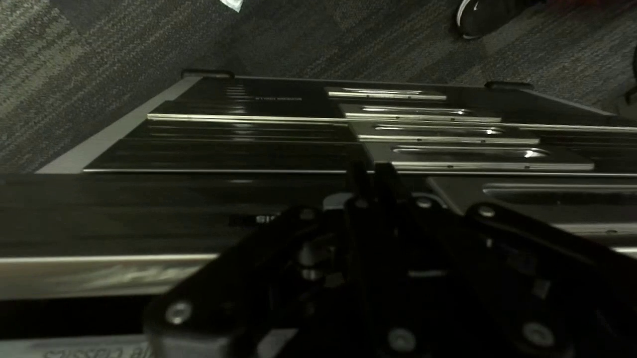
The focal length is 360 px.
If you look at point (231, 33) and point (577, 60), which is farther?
point (577, 60)

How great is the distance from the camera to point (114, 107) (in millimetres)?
910

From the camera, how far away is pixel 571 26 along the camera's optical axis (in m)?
0.921

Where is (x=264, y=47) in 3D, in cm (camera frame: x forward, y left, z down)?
(87.9, 13.9, -30.9)

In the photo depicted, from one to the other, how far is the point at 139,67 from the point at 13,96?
1.027 feet

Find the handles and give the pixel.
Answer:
(477, 156)

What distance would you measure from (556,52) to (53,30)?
122.4 centimetres

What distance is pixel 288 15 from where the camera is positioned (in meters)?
0.854

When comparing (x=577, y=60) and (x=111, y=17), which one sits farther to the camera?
(x=577, y=60)

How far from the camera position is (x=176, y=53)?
869mm

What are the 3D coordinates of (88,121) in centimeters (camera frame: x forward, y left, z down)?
(91.9, 58.9, -13.5)

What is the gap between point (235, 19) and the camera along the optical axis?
848 mm

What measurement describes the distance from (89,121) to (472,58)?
3.239 ft

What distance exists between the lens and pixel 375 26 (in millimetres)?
880

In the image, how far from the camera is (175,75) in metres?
0.889

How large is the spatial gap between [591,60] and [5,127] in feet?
4.980

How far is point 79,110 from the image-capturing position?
90.5 centimetres
